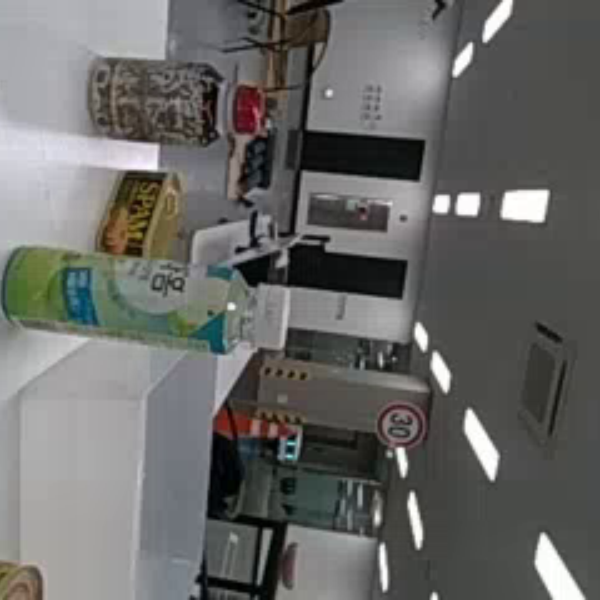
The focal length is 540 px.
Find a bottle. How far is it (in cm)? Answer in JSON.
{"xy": [158, 303], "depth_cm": 32.4}
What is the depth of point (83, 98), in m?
0.419
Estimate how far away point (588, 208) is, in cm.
385.3
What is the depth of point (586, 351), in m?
3.583
